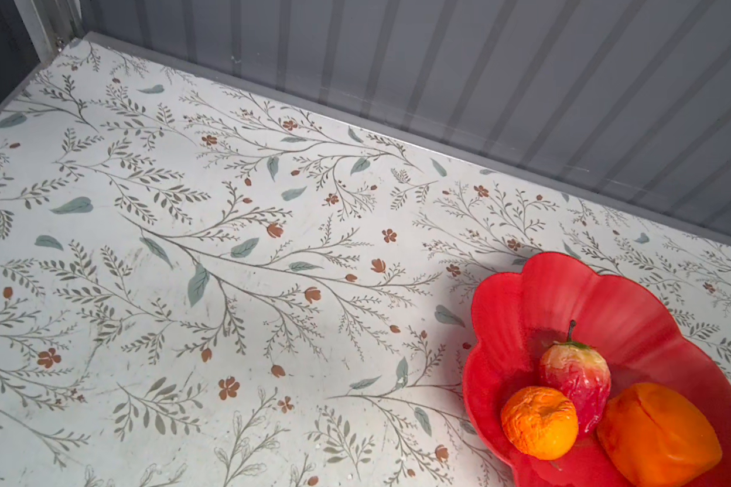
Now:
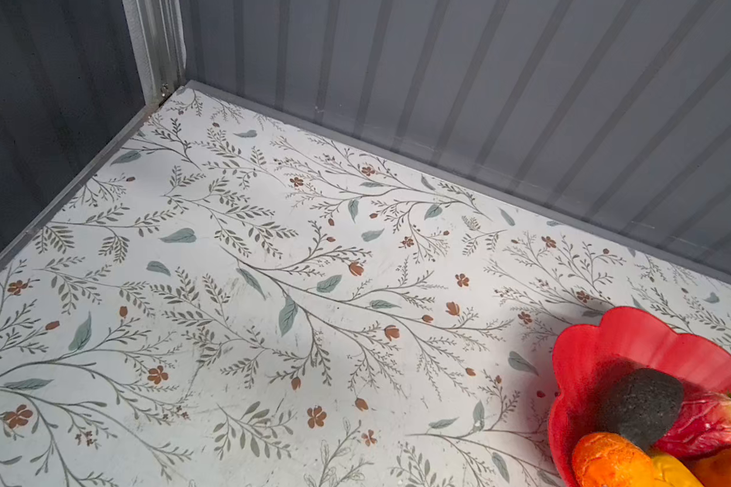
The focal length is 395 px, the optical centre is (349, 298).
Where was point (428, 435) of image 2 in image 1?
[348, 396]
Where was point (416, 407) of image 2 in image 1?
[337, 369]
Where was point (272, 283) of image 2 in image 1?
[181, 251]
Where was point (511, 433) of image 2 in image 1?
[434, 387]
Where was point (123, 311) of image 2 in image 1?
[8, 292]
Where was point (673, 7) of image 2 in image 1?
out of view
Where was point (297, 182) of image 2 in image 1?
[210, 141]
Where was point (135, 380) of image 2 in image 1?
[22, 366]
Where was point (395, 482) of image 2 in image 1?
[313, 447]
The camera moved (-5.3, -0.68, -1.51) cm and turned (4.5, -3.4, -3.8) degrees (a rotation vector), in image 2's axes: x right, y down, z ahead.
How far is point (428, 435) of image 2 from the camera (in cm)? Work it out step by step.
In image 1: (348, 396)
Lens distortion: small, but non-square pixels can throw off triangulation
Estimated depth ≈ 32.7 cm
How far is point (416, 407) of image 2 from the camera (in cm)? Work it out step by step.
In image 1: (337, 369)
Lens distortion: small
Corrected for the turn = (337, 369) rotated by (-4.5, 3.4, 3.8) degrees = (355, 401)
Parallax in x = 355 − 416 = -61 px
Pixels from centre = 355 − 349 = 6 px
Depth = (focal length × move right − pixels from centre × move ahead) ÷ parallax = (395 × (-5.3) − 6 × (-1.51)) ÷ (-61) = (-2093.5 − (-9.06)) ÷ (-61) = -2084.44 ÷ (-61) = 34.2 cm
